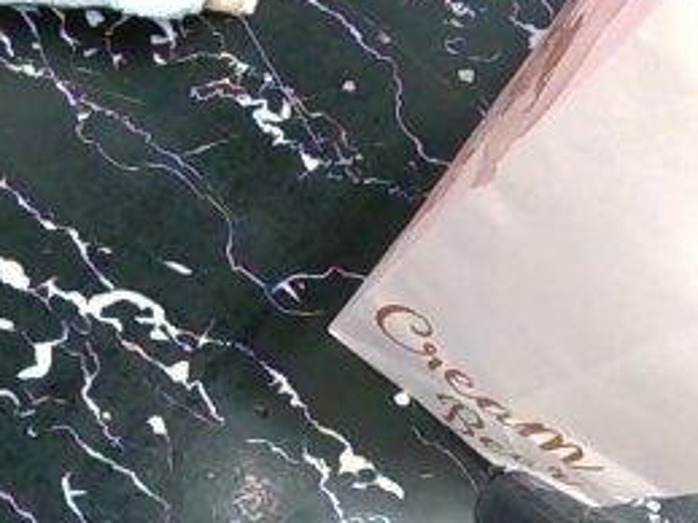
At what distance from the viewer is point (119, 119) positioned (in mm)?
401

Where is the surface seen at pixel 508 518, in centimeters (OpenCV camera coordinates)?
(2.1, 3.4, 14.2)

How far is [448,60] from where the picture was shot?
44.2 centimetres

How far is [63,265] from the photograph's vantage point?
1.238 feet

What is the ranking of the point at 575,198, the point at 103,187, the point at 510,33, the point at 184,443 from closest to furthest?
the point at 575,198 → the point at 184,443 → the point at 103,187 → the point at 510,33

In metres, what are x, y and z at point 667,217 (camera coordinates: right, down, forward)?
(0.064, -0.008, 0.227)

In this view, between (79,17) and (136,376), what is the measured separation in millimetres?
145

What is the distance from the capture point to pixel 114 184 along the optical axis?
39.2 cm

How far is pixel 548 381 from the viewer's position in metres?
0.32

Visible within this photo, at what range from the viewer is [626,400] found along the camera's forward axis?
0.970ft

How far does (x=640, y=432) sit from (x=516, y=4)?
0.707ft

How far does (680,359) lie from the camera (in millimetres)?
265

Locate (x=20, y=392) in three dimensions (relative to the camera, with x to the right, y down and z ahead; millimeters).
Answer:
(-116, 46, 359)

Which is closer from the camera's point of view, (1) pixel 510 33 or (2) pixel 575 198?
(2) pixel 575 198

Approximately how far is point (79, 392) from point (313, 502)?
92 millimetres

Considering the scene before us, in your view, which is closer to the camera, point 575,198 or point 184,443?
point 575,198

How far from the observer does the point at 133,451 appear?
0.36 meters

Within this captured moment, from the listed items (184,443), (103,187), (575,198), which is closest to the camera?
(575,198)

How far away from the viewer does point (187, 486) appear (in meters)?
0.36

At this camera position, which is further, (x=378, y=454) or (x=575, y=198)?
(x=378, y=454)

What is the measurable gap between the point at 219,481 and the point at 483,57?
8.01 inches

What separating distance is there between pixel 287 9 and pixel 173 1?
5.3 centimetres

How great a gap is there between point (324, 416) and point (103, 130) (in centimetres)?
13.7
